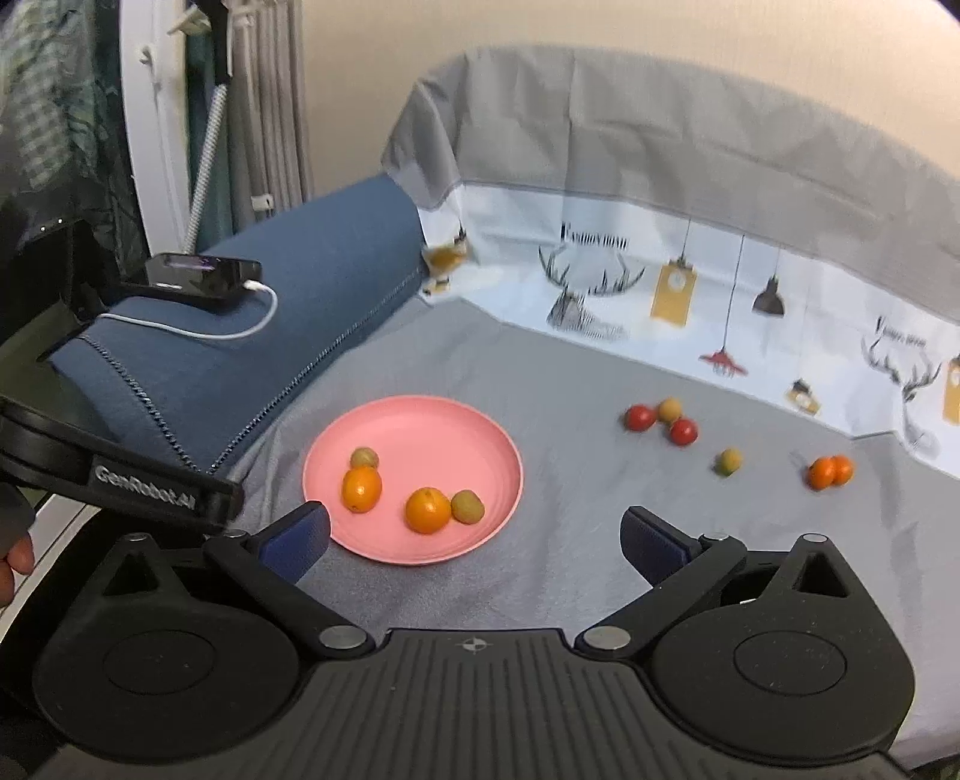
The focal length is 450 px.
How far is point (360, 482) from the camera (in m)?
0.372
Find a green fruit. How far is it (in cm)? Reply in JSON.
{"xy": [468, 510], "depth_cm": 37.0}
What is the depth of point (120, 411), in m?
0.272
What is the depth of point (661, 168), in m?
0.599
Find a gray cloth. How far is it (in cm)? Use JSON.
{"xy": [555, 567], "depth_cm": 35.1}
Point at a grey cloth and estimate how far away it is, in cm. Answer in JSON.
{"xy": [755, 158], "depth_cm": 54.1}
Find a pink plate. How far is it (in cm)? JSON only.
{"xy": [428, 443], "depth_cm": 44.6}
